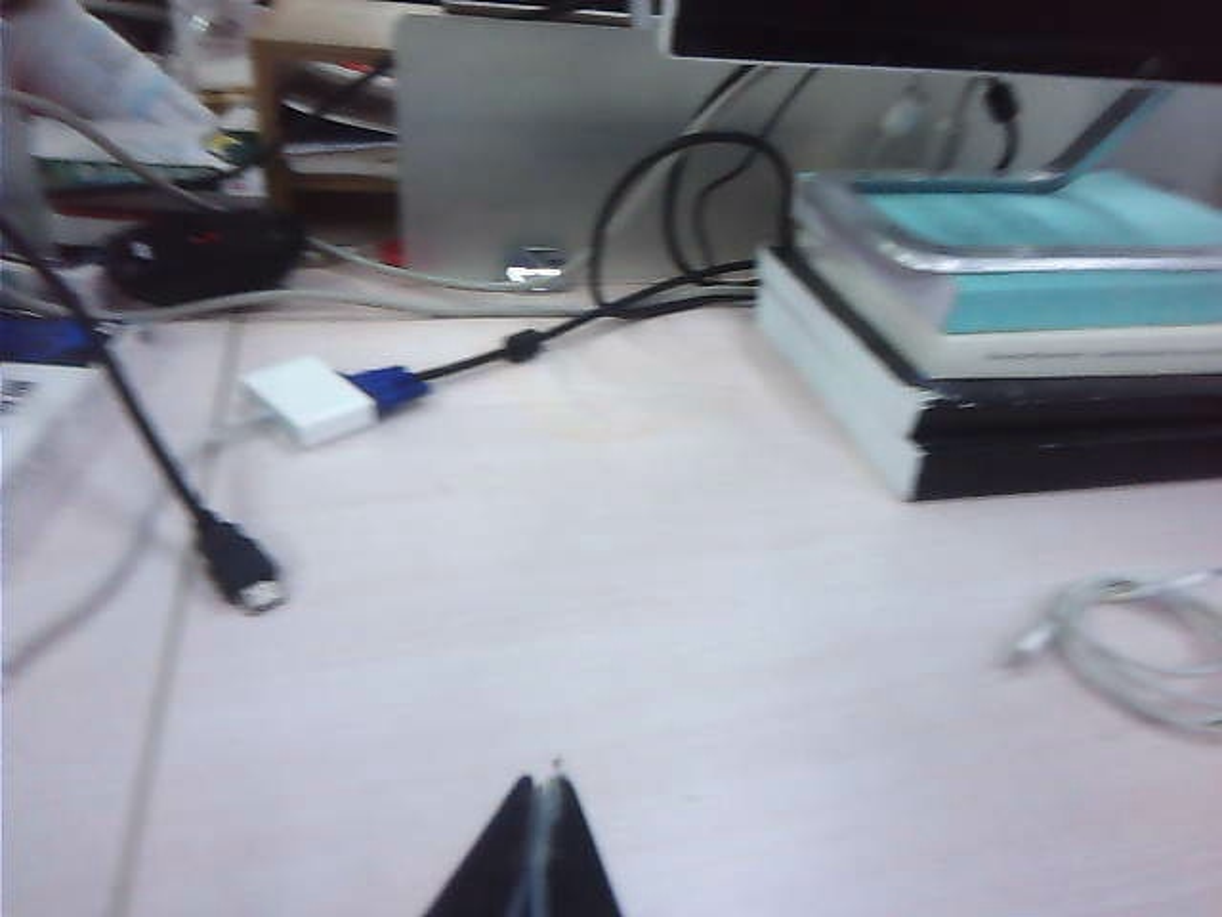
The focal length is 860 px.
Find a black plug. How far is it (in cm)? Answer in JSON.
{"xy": [243, 574], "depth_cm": 32.3}
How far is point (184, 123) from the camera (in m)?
0.579
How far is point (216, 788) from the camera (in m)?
0.263
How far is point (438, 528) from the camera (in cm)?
37.4
